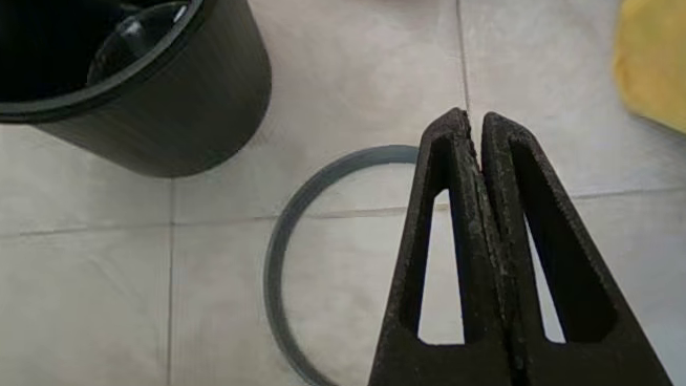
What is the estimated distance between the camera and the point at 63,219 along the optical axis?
2.318 ft

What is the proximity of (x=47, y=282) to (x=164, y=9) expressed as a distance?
11.69 inches

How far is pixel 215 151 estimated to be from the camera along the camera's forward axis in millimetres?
654

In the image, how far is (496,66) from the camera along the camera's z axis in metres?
0.680

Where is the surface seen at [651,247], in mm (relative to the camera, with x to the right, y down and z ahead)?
(301, 53, 629)

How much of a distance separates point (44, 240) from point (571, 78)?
551 millimetres

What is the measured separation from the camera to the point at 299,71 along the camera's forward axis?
70.7 centimetres

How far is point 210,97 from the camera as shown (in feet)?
1.770

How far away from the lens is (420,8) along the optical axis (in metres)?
0.702

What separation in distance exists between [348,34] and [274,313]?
29.3cm

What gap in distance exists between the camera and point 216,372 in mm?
654

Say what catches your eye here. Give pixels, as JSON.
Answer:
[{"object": "ring", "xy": [274, 274]}]

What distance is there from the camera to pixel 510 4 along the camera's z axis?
69.1 centimetres

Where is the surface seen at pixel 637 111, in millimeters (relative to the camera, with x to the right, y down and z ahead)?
(289, -80, 631)

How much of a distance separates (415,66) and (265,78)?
153 millimetres
